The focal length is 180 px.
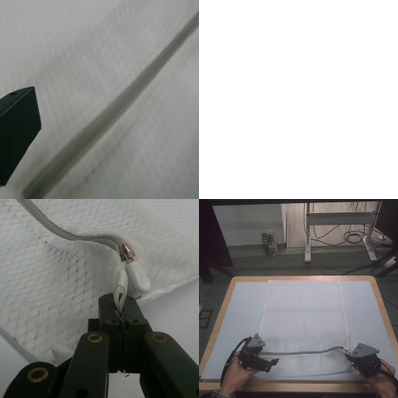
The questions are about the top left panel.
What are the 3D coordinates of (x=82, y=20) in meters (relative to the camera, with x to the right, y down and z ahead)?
(-0.017, -0.082, 0.188)

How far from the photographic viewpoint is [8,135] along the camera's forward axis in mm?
72

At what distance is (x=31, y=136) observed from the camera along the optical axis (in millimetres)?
87

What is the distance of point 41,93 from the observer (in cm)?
15.5

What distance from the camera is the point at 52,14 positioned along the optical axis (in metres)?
0.189

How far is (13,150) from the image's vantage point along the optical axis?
7.5 centimetres

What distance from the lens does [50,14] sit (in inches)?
7.44

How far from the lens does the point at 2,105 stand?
0.246ft

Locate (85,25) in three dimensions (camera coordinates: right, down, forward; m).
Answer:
(-0.014, -0.076, 0.186)

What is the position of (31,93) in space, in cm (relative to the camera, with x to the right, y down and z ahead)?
(-3.2, -0.3, 8.8)

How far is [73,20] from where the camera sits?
188 mm

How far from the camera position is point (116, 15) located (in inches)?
7.61
